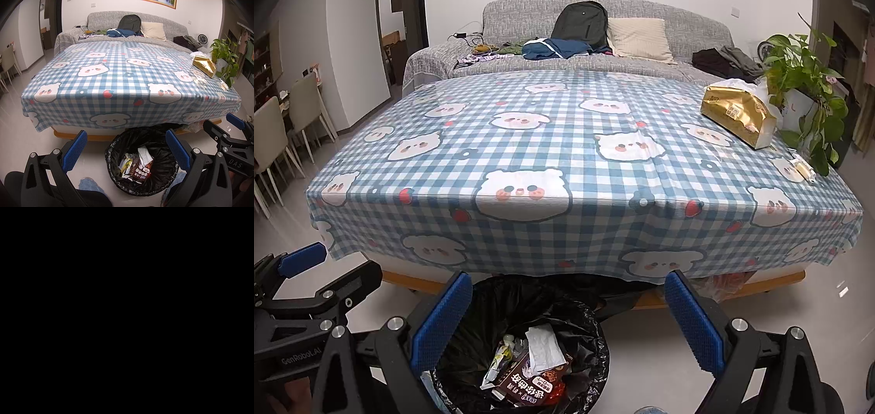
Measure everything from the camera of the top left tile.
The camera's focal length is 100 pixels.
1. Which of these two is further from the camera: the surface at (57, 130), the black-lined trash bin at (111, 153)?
the surface at (57, 130)
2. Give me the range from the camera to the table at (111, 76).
I'd estimate 27.3 centimetres.
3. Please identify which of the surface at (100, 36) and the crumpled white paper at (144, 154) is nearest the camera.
I'd say the crumpled white paper at (144, 154).
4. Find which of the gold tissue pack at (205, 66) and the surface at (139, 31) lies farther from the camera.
The surface at (139, 31) is farther.
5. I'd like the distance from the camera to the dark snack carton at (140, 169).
The depth is 39.1 centimetres.
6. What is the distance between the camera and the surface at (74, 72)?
It's 28.5 centimetres away.
